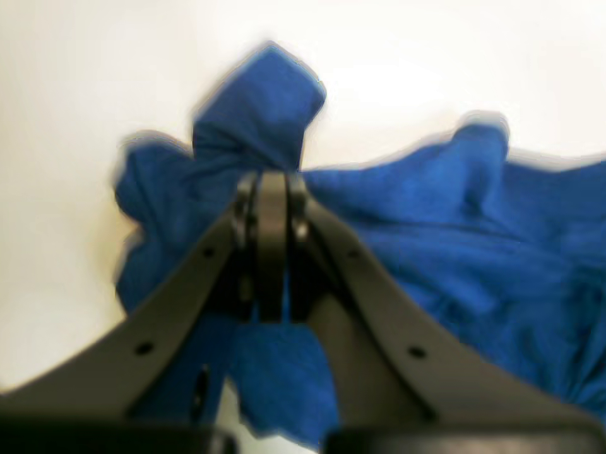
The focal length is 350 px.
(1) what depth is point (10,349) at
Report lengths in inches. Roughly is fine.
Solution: 12
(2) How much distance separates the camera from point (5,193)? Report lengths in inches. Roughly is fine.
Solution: 12
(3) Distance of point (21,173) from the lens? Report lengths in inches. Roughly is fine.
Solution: 12
